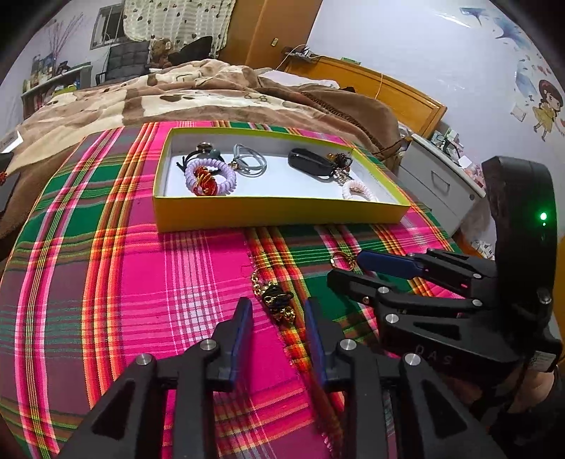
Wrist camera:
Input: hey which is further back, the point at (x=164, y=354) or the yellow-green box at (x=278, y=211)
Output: the yellow-green box at (x=278, y=211)
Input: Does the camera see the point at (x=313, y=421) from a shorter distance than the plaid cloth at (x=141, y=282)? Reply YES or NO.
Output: YES
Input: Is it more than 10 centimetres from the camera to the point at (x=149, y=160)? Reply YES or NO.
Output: YES
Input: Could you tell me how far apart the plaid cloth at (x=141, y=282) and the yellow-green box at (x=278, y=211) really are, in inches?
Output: 4.7 inches
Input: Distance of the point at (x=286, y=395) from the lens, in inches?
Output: 4.0 inches
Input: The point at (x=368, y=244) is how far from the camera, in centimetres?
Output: 21.1 centimetres
